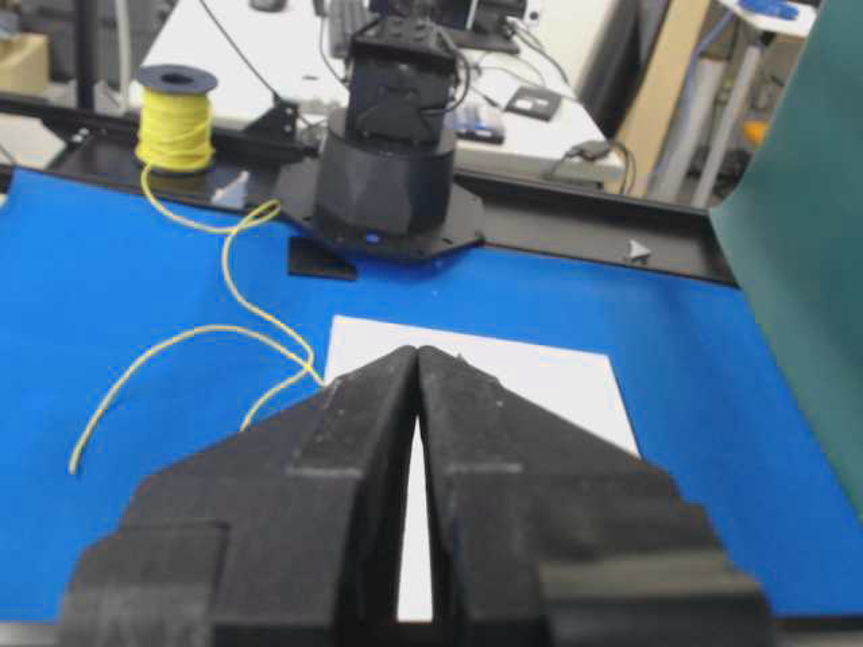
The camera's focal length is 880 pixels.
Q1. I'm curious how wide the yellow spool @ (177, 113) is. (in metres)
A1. 0.068

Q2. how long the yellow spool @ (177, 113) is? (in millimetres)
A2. 109

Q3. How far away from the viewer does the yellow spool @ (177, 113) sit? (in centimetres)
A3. 83.8

